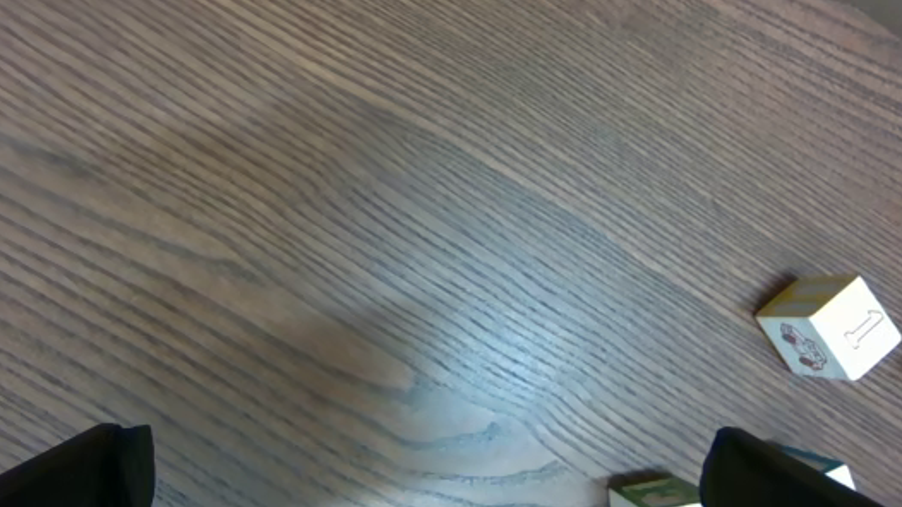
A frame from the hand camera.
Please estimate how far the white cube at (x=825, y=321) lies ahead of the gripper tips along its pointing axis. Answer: About 11.0 cm
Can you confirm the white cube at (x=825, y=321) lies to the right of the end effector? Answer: Yes
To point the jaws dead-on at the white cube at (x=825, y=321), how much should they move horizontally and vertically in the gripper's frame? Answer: Right: 16.1 cm and down: 4.2 cm
